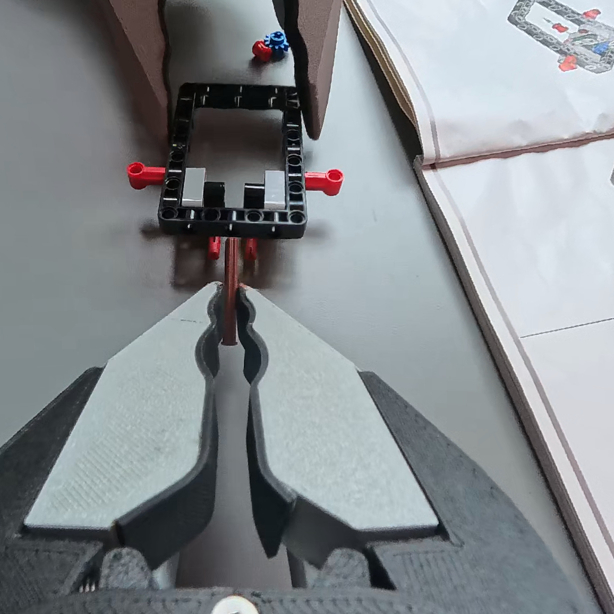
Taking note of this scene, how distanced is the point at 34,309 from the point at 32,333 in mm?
11

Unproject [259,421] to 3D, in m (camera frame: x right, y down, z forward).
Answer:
(-0.010, 0.023, 0.082)

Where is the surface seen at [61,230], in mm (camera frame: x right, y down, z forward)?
(-110, -34, 176)

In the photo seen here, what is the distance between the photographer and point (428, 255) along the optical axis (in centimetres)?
19.5

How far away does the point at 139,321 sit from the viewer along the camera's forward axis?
16.4 cm

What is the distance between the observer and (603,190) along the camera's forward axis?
0.212 m

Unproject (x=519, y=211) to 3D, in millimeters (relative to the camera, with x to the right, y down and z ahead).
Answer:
(86, -40, 203)

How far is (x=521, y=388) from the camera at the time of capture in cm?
16.9

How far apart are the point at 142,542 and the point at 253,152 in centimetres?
18.2

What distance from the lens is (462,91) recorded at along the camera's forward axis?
8.64 inches

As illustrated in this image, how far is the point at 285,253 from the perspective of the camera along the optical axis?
18.6 cm

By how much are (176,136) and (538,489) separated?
7.55 inches

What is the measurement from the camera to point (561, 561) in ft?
0.495

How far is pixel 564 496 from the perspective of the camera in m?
0.156

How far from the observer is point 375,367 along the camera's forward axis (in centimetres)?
17.0

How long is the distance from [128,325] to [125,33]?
0.112m
